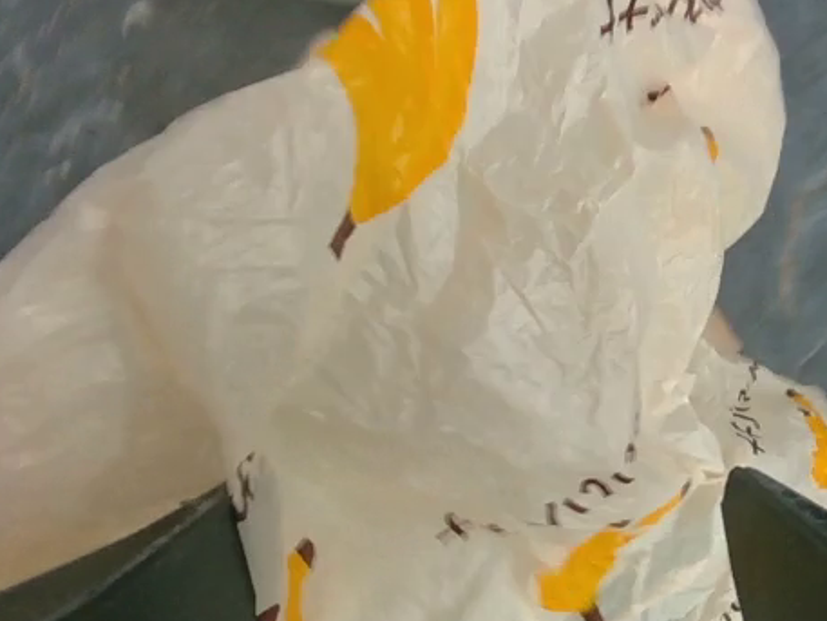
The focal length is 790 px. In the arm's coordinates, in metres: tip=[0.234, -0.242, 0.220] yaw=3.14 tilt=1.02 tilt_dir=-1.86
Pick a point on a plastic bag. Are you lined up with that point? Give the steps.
Plastic bag: at (355, 305)
Where the gripper would land, going straight down: (301, 465)
Offset right in the picture ≈ -0.026 m, ignoring height (the point only appears right of the landing spot because of the viewpoint)
Offset up in the picture ≈ 0.034 m
Picture right, in the arm's axes = (cos(yaw), sin(yaw)) = (cos(3.14), sin(3.14)) = (-1.000, 0.002)
Picture up, in the arm's axes = (-sin(yaw), cos(yaw)) = (-0.002, -1.000)
Move = offset right × picture right + offset up × picture up = -0.026 × (-1.000, 0.002) + 0.034 × (-0.002, -1.000) = (0.026, -0.034) m
Goal = tip + move = (0.234, -0.242) + (0.026, -0.034) = (0.260, -0.276) m
Length of the move = √(0.026² + (-0.034)²) = 0.043 m
Lined up (within 0.02 m)? 0.043 ≥ 0.02, so no
